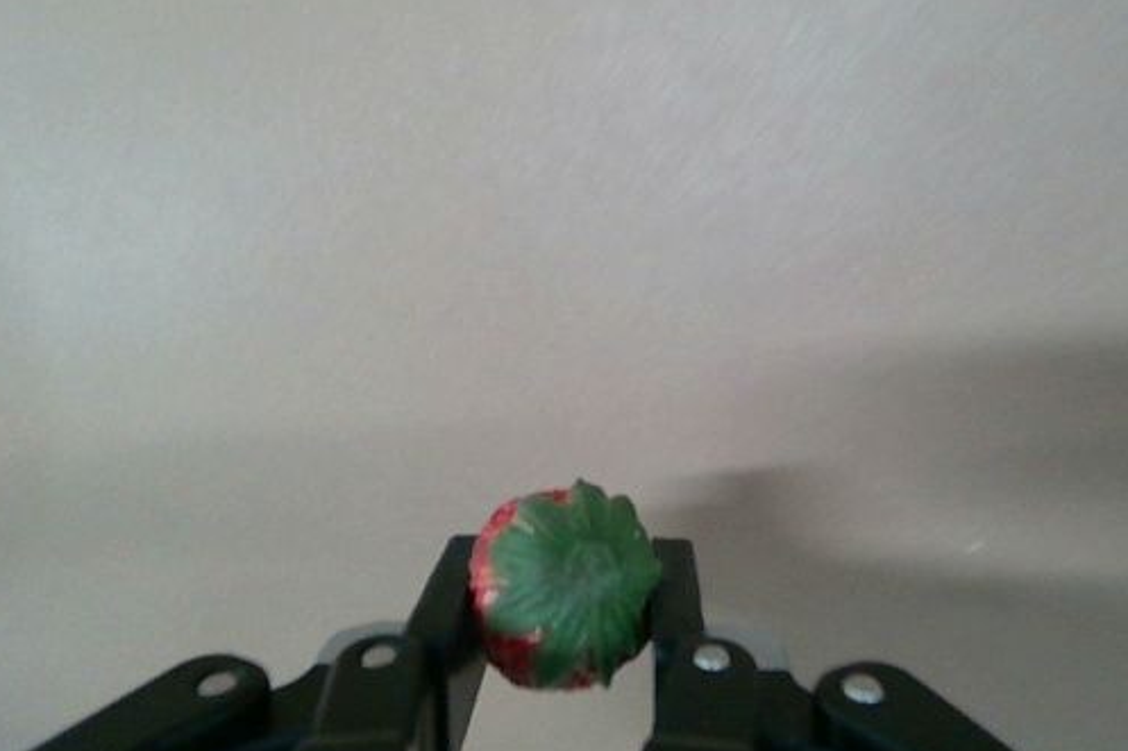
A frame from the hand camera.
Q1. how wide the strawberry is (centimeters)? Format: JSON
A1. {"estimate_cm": 2.9}

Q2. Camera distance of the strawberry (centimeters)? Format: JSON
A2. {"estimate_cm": 13.1}

